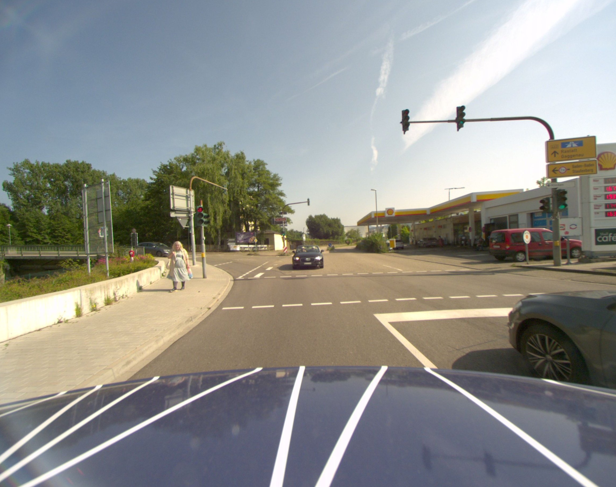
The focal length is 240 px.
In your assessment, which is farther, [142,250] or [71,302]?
[142,250]

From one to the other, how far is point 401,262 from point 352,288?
366 inches

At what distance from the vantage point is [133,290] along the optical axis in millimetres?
7446

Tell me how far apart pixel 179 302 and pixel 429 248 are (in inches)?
1132

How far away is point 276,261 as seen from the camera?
20972 mm

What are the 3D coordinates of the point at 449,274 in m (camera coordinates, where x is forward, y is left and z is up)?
(10.54, -6.04, -1.32)

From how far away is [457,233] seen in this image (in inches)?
1327

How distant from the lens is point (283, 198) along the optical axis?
40701mm

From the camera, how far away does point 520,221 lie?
62.1 feet

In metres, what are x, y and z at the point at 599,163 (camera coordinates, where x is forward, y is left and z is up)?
(10.13, -11.74, 3.23)

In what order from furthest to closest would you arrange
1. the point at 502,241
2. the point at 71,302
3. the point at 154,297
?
the point at 502,241 > the point at 154,297 > the point at 71,302

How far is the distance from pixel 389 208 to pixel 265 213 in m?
17.5

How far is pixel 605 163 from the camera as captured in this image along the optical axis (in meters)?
10.4

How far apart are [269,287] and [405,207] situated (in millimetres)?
28760

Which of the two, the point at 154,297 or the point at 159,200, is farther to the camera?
the point at 159,200

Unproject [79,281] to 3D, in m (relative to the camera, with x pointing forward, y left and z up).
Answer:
(7.14, 6.89, -1.13)

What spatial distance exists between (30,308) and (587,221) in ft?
60.2

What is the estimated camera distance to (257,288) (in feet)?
28.9

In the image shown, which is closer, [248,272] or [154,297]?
[154,297]

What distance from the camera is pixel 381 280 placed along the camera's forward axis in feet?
31.2

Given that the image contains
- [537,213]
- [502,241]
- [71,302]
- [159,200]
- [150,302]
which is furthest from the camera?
[159,200]

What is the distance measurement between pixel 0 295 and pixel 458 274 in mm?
14154

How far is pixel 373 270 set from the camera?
41.2ft
